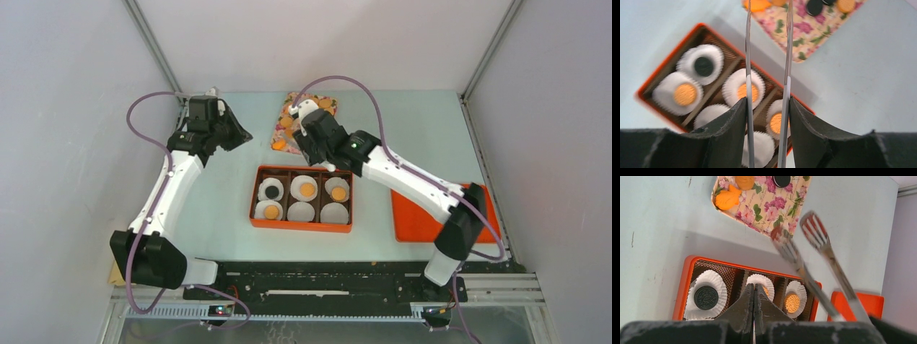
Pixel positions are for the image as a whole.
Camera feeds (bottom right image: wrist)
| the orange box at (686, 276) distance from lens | 295 millimeters. |
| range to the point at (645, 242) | 291 millimeters. |
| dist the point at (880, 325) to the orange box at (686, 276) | 291 millimeters. |
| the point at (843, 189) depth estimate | 581 millimeters. |
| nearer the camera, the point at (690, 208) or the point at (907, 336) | The point at (907, 336). |
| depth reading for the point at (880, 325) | 246 millimeters. |
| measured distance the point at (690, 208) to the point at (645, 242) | 97 millimeters. |
